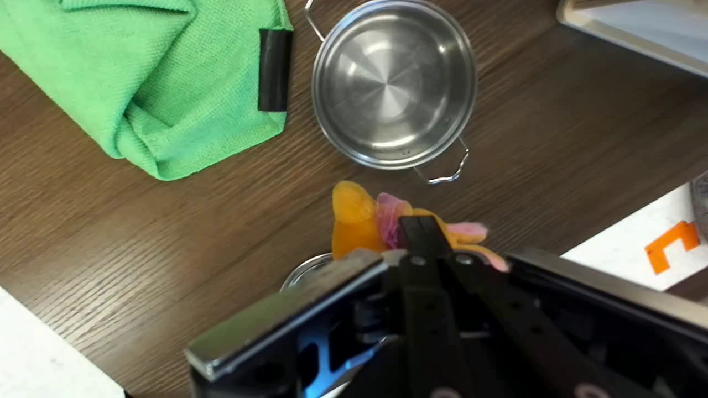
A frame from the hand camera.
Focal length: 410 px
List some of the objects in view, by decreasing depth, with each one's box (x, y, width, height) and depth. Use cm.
- stainless steel pot: [280, 253, 53, 38], 29.9 cm
- stainless steel pot: [305, 0, 172, 184], 25.8 cm
- green cloth: [0, 0, 292, 180], 24.7 cm

